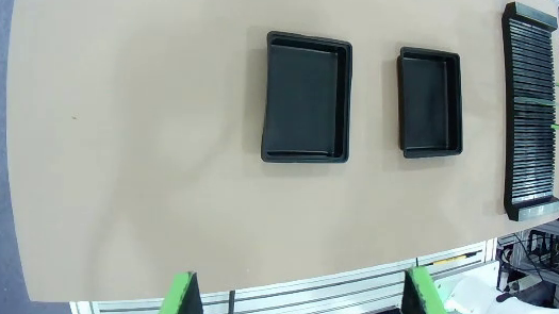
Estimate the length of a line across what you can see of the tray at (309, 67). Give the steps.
True size ≈ 12.9 cm
Edge pixels: (266, 96), (349, 100)
Size in the image = √((349 - 266)² + (100 - 96)²) = 83 px
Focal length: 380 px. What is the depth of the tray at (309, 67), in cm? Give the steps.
Distance = focal length × true size / size in the image = 380 × 12.9 / 83 = 59.1 cm
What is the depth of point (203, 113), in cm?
53.9
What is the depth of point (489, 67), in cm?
72.8
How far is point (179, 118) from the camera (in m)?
0.527
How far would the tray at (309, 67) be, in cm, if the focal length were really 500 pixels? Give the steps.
Distance = focal length × true size / size in the image = 500 × 12.9 / 83 = 77.7 cm
